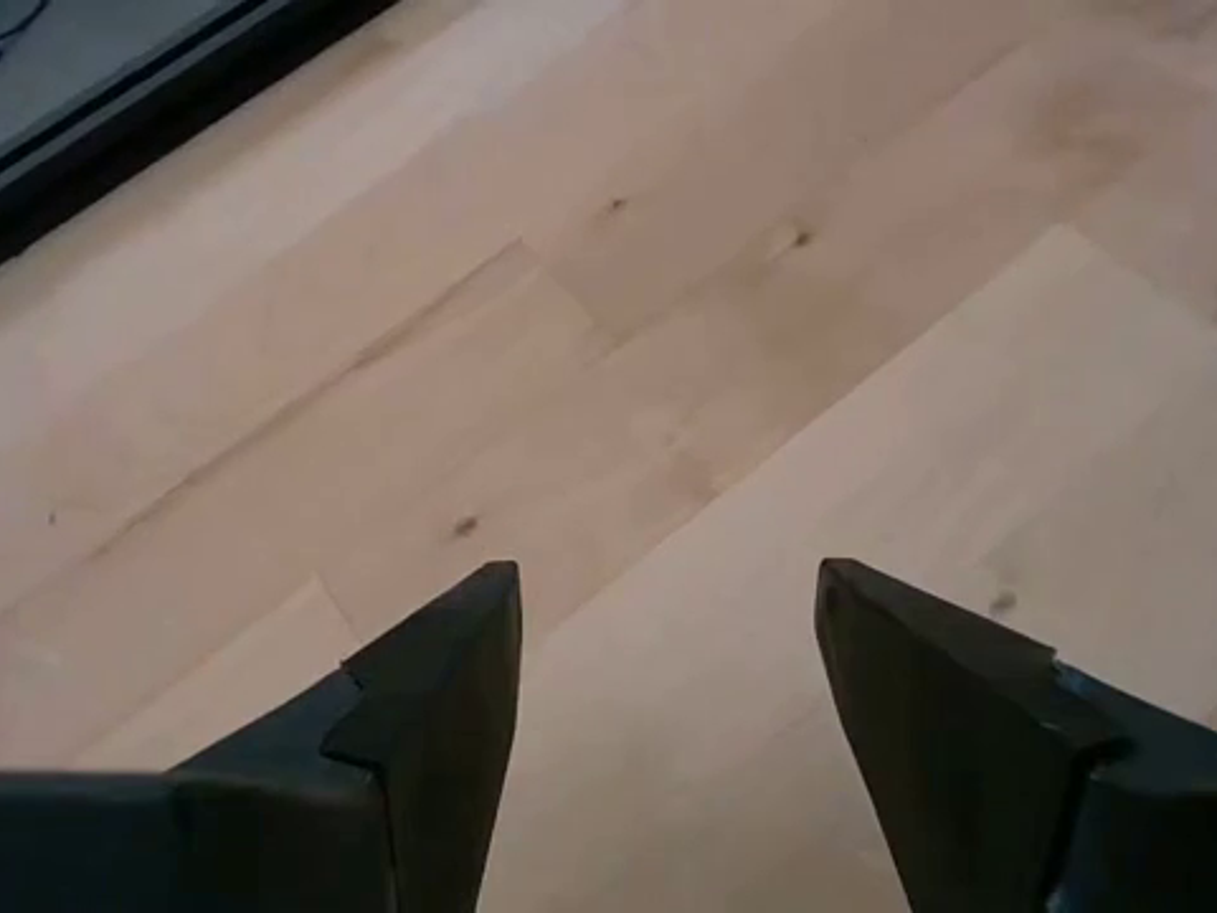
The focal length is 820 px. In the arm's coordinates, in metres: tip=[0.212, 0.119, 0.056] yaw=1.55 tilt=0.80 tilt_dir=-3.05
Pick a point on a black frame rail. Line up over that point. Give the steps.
Black frame rail: at (6, 201)
Where the gripper would land: (680, 699)
Offset right in the image ≈ -0.199 m
Offset up in the image ≈ 0.154 m
Image right, in the arm's axes = (cos(yaw), sin(yaw)) = (cos(1.55), sin(1.55)) = (0.021, 1.000)
Image up, in the arm's axes = (-sin(yaw), cos(yaw)) = (-1.000, 0.021)
Move = offset right · image right + offset up · image up = -0.199 · (0.021, 1.000) + 0.154 · (-1.000, 0.021) = (-0.158, -0.196) m
Goal = tip + move = (0.212, 0.119) + (-0.158, -0.196) = (0.054, -0.077) m
Length of the move = √((-0.158)² + (-0.196)²) = 0.252 m
Lined up already (within 0.02 m)? 0.252 ≥ 0.02, so no
